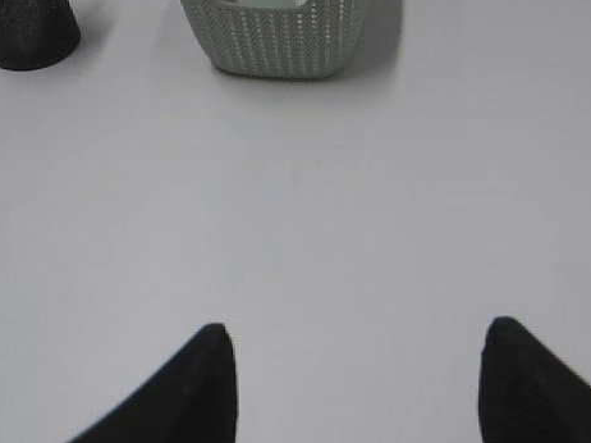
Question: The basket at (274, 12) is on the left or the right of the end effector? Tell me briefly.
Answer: The basket? left.

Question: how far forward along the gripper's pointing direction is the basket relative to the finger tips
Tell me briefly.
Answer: The basket: 0.385 m.

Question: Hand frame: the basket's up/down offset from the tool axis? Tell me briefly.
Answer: Should be 0.034 m up.

